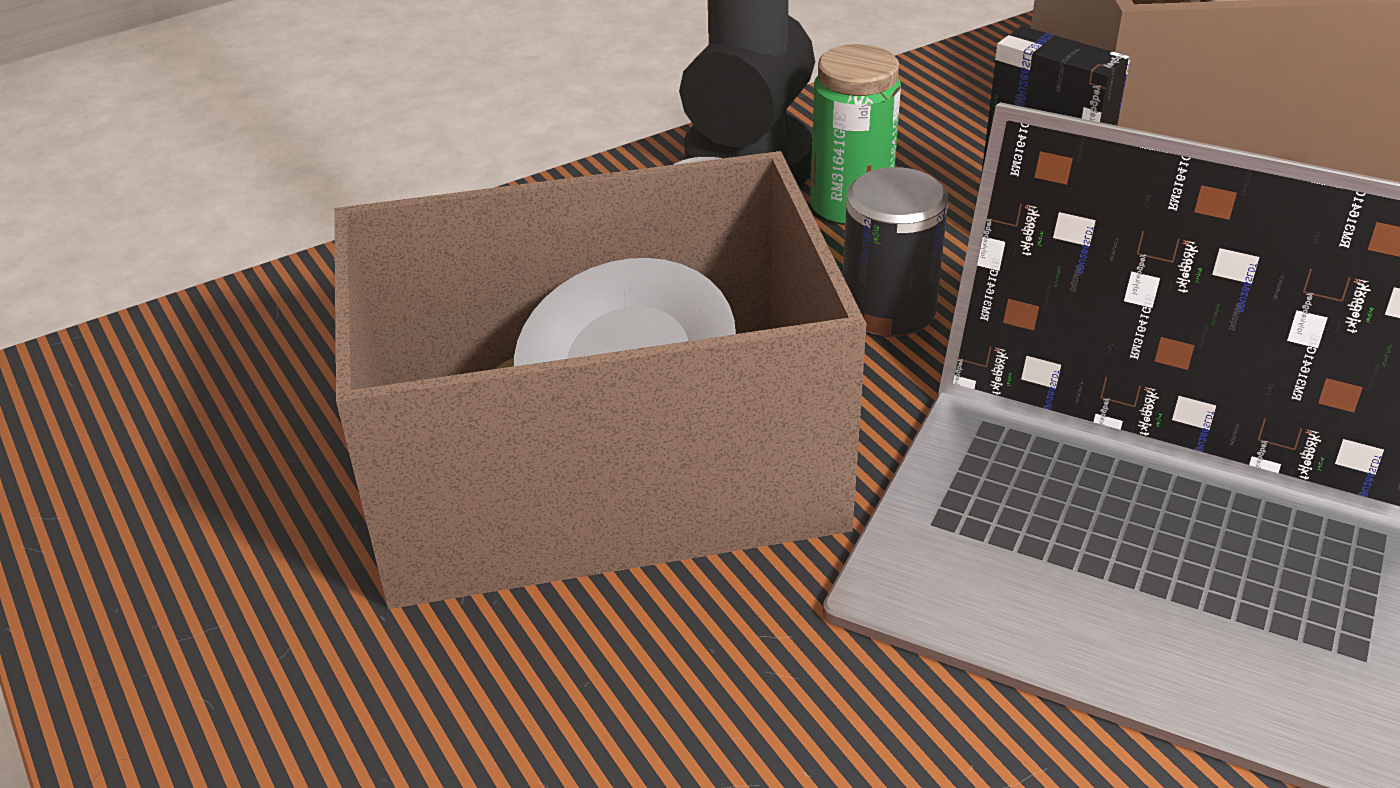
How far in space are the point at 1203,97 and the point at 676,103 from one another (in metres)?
1.581

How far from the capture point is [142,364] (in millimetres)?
1063

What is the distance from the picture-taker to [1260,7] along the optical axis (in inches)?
43.50

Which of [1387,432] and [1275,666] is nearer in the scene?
[1275,666]

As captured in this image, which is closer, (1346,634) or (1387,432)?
(1346,634)

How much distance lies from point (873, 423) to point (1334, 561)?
12.19 inches

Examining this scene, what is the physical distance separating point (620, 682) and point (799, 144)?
0.575 meters

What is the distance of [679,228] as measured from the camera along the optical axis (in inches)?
37.98

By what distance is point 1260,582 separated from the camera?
85.3cm

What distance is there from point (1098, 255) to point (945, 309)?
0.190 m

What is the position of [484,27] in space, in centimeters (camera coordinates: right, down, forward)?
(-44.9, -76.4, 290.6)

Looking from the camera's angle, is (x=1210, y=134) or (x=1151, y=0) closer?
(x=1210, y=134)

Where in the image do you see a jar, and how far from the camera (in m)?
(852, 122), 1.117 m

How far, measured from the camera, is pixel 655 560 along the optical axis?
890mm

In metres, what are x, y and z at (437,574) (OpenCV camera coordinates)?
(-0.162, 0.111, 0.858)

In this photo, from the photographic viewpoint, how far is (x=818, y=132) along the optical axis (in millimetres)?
1144

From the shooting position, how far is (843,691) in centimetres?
81.2

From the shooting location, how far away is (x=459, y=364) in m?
1.000
